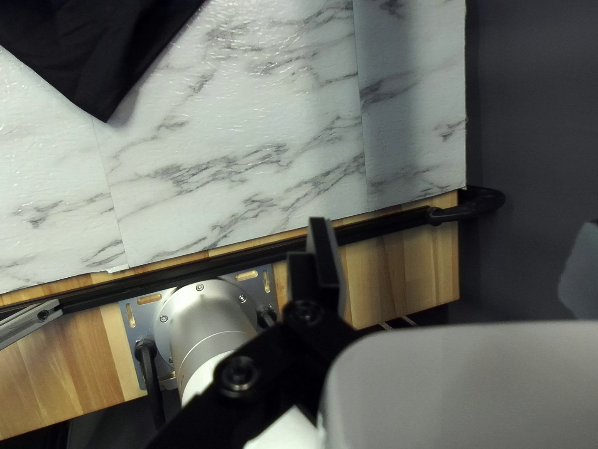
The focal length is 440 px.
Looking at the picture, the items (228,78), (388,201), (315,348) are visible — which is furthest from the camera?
(388,201)

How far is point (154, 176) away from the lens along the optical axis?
0.468 m

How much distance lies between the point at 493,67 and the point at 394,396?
626mm

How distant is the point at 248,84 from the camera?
484 millimetres

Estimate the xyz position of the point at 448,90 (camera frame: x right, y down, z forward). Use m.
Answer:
(0.191, -0.172, 0.581)

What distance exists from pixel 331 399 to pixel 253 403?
0.026 metres

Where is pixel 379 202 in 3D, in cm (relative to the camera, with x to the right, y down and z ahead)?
(10.4, -2.9, 58.2)

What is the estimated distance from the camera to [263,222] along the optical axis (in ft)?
1.733

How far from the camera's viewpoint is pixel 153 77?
44.5 centimetres

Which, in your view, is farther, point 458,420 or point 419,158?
point 419,158

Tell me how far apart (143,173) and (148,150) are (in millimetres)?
25

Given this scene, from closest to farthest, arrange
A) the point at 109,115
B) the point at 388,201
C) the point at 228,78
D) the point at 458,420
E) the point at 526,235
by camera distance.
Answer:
the point at 458,420, the point at 109,115, the point at 228,78, the point at 388,201, the point at 526,235

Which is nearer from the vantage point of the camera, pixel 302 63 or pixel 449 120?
pixel 302 63

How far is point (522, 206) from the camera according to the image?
0.622 metres

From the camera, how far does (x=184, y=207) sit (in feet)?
1.600

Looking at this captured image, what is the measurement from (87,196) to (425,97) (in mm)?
424

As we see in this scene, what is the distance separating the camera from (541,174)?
0.583 metres

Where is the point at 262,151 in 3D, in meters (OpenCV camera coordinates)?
(-0.043, -0.084, 0.507)

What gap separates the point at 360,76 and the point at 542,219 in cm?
30.7

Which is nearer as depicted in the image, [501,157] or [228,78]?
[228,78]

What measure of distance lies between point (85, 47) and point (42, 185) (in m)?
0.143

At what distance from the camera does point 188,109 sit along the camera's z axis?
1.528 ft

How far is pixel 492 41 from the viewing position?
0.589 metres
